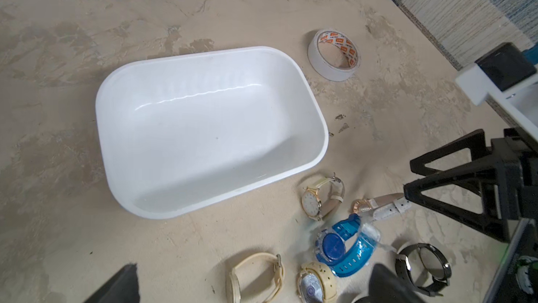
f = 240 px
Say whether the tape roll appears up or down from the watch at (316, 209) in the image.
up

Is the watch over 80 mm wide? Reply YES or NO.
NO

